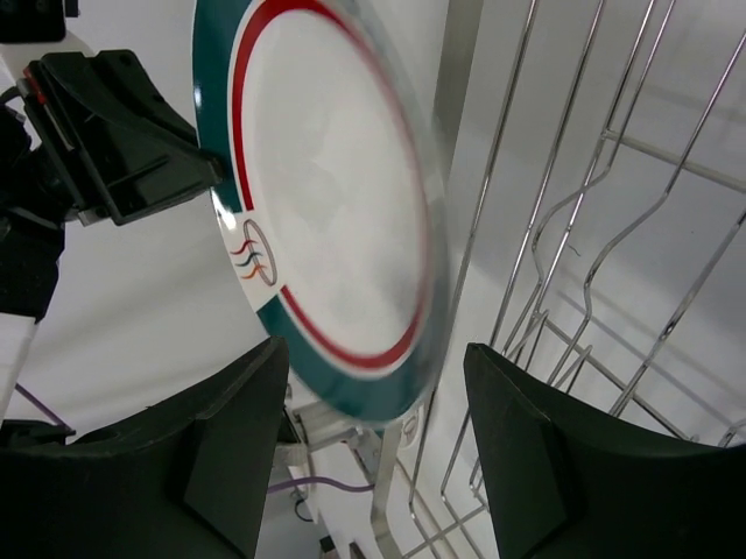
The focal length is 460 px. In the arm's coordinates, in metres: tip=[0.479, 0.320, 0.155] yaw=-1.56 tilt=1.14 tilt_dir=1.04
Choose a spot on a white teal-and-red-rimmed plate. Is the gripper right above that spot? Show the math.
White teal-and-red-rimmed plate: at (330, 203)
Going straight down, the gripper lands at: (668, 270)
Error right in the image: about -0.064 m
Error up in the image: about 0.036 m
Image right, in the arm's axes = (cos(yaw), sin(yaw)) = (cos(-1.56), sin(-1.56)) = (0.011, -1.000)
Image up, in the arm's axes = (-sin(yaw), cos(yaw)) = (1.000, 0.011)
Move = error right * image right + error up * image up = -0.064 * (0.011, -1.000) + 0.036 * (1.000, 0.011) = (0.035, 0.064) m
Target = tip + move = (0.479, 0.320) + (0.035, 0.064) = (0.514, 0.384) m
Distance to move = sqrt(0.035^2 + 0.064^2) = 0.073 m
Lined up (within 0.02 m)? 0.073 >= 0.02, so no
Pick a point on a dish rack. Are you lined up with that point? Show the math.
Dish rack: at (586, 317)
Going straight down, the gripper lands at: (668, 270)
Error right in the image: about -0.036 m
Error up in the image: about -0.040 m
Image right, in the arm's axes = (cos(yaw), sin(yaw)) = (cos(-1.56), sin(-1.56)) = (0.011, -1.000)
Image up, in the arm's axes = (-sin(yaw), cos(yaw)) = (1.000, 0.011)
Move = error right * image right + error up * image up = -0.036 * (0.011, -1.000) + (-0.040) * (1.000, 0.011) = (-0.040, 0.036) m
Target = tip + move = (0.479, 0.320) + (-0.040, 0.036) = (0.439, 0.356) m
Distance to move = sqrt((-0.040)^2 + 0.036^2) = 0.054 m
Lined up (within 0.02 m)? 0.054 >= 0.02, so no
